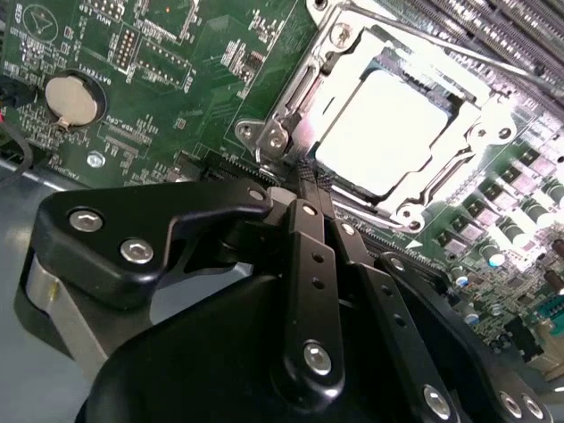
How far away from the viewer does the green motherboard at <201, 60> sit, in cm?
About 13.5 centimetres from the camera.
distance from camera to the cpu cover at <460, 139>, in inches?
5.7 inches.
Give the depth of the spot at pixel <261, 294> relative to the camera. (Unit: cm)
Roughly 8.2 centimetres from the viewpoint.
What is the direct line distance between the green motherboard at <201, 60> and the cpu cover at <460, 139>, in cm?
The distance is about 10.9 centimetres.
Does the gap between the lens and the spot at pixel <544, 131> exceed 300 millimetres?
no
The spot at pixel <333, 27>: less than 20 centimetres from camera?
yes
